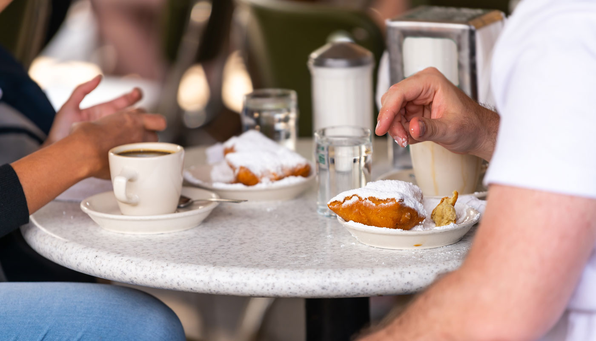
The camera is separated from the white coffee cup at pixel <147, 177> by 105.2 cm.
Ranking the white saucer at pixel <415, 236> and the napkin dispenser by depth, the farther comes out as the napkin dispenser.
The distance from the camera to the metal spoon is 112.2 cm.
